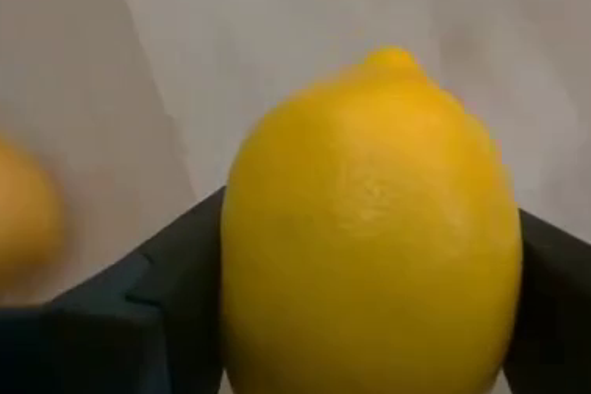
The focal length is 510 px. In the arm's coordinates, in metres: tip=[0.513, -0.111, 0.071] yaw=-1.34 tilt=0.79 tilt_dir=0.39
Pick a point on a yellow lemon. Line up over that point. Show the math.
Yellow lemon: at (369, 232)
Going straight down, the gripper lands at: (366, 208)
Offset right in the image ~ 0.003 m
Offset up in the image ~ -0.013 m
Image right, in the arm's axes = (cos(yaw), sin(yaw)) = (cos(-1.34), sin(-1.34)) = (0.229, -0.973)
Image up, in the arm's axes = (-sin(yaw), cos(yaw)) = (0.973, 0.229)
Move = offset right * image right + offset up * image up = 0.003 * (0.229, -0.973) + (-0.013) * (0.973, 0.229) = (-0.012, -0.006) m
Goal = tip + move = (0.513, -0.111) + (-0.012, -0.006) = (0.501, -0.117) m
Distance to move = sqrt((-0.012)**2 + (-0.006)**2) = 0.013 m
Lined up before moving (within 0.02 m)? 0.013 < 0.02, so yes
